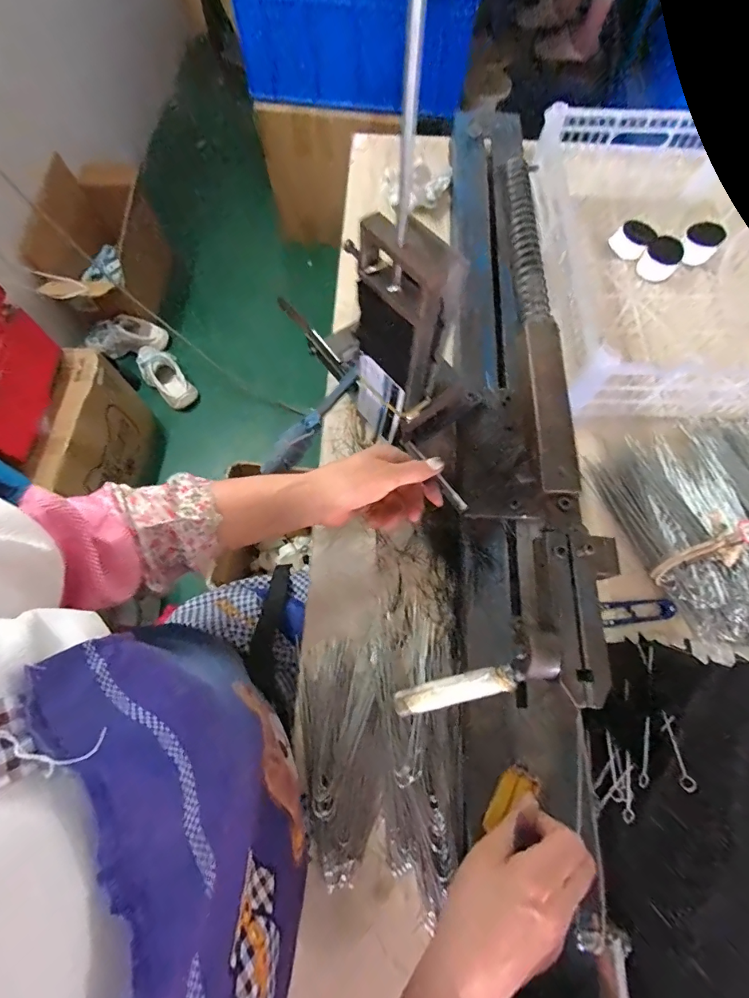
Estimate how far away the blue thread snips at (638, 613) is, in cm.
44.5
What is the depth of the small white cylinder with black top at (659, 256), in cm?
58.2
